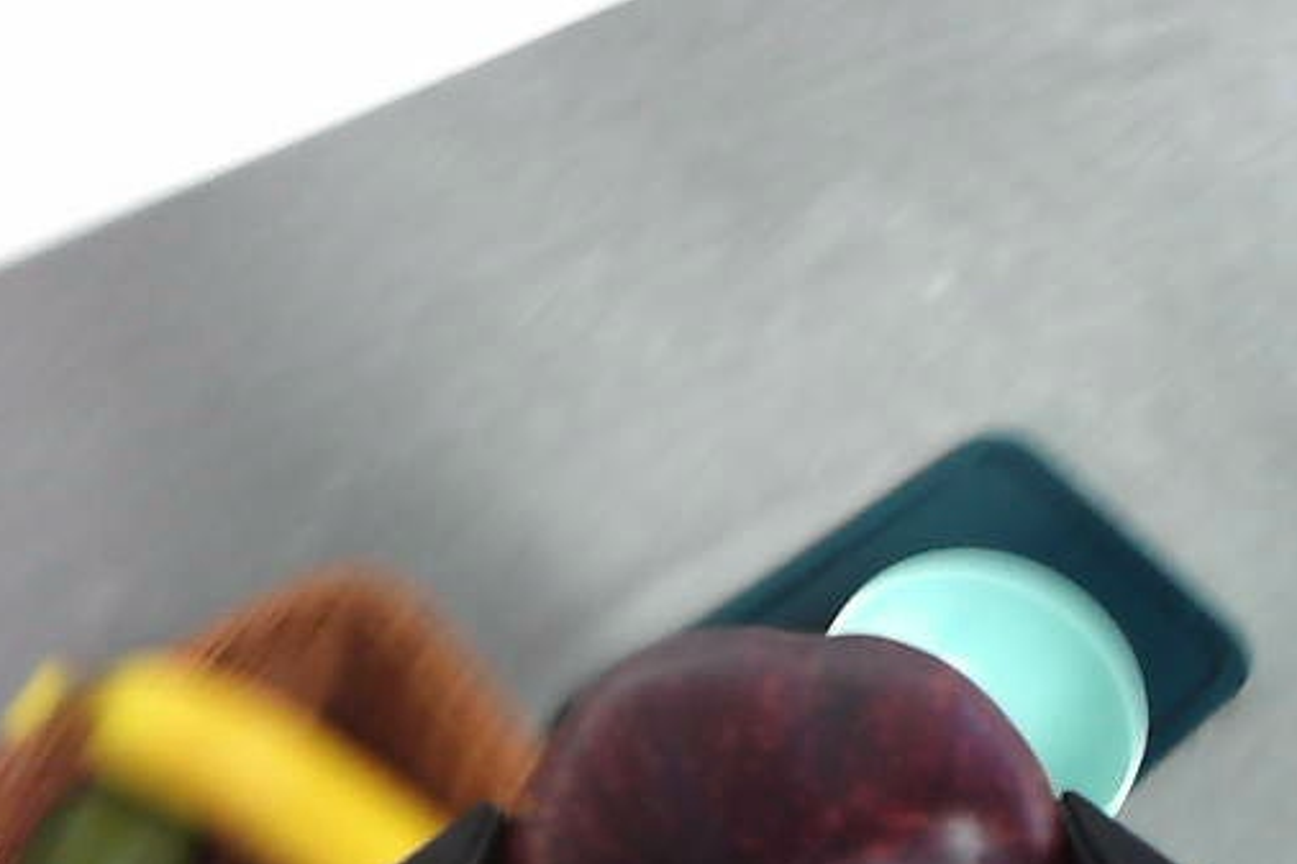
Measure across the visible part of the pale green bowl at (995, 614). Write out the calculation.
Real size ≈ 11.5 cm
Opposite edges: (893, 567), (1144, 744)
Apparent size = √((1144 - 893)² + (744 - 567)²) = 307 px
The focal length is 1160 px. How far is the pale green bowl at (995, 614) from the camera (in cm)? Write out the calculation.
Distance = focal length × real size / apparent size = 1160 × 11.5 / 307 = 43.5 cm
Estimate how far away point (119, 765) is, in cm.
36.3
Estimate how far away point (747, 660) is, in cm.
11.4
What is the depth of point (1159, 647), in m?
0.503
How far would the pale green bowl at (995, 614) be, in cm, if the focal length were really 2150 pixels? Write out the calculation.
Distance = focal length × real size / apparent size = 2150 × 11.5 / 307 = 80.5 cm
